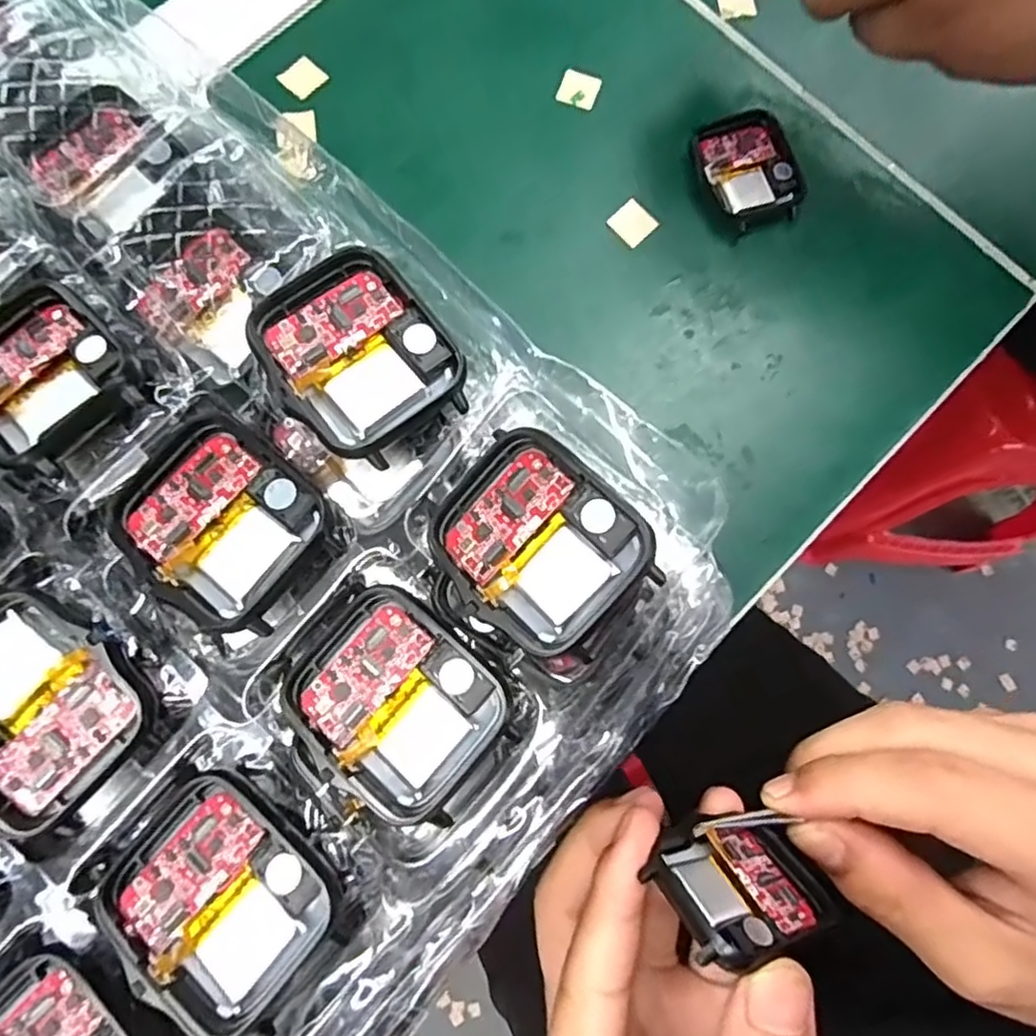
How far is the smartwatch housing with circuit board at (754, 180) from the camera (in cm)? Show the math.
Endpoints: (727, 116), (765, 225)
Actual span ≈ 4.6 cm
Span in pixels = √((765 - 727)² + (225 - 116)²) = 115 px
Focal length ≈ 670 px
Depth = focal length × actual span / span in pixels = 670 × 4.6 / 115 = 26.8 cm
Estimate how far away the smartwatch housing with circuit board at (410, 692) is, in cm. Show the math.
Endpoints: (316, 644), (463, 784)
Actual span ≈ 4.4 cm
Span in pixels = √((463 - 316)² + (784 - 644)²) = 203 px
Depth = focal length × actual span / span in pixels = 670 × 4.4 / 203 = 14.5 cm
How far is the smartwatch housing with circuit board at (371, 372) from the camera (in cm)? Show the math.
Endpoints: (267, 296), (388, 467)
Actual span ≈ 4.7 cm
Span in pixels = √((388 - 267)² + (467 - 296)²) = 209 px
Depth = focal length × actual span / span in pixels = 670 × 4.7 / 209 = 15.1 cm
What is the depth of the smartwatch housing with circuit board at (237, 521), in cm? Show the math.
Endpoints: (167, 442), (324, 565)
Actual span ≈ 4.4 cm
Span in pixels = √((324 - 167)² + (565 - 442)²) = 199 px
Depth = focal length × actual span / span in pixels = 670 × 4.4 / 199 = 14.8 cm
